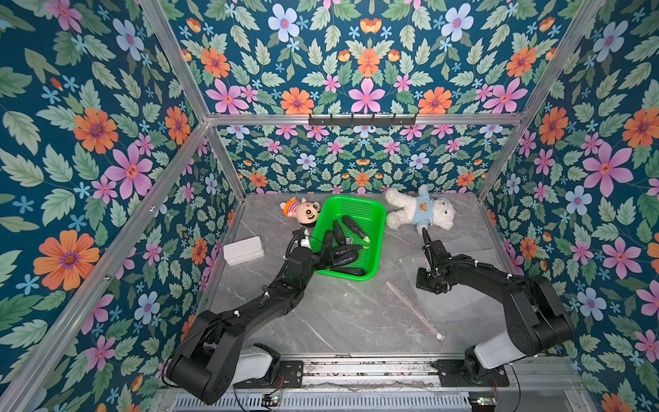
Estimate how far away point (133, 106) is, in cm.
66.1
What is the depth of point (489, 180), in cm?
116.8
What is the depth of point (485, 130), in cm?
100.6
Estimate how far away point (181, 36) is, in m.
0.754
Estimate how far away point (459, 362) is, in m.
0.764
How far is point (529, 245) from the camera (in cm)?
96.1
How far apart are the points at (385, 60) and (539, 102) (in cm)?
56.6
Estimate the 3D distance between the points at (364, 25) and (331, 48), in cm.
11.6
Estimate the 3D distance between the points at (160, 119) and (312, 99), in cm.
47.8
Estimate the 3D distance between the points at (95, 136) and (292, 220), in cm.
66.0
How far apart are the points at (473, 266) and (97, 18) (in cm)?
104.6
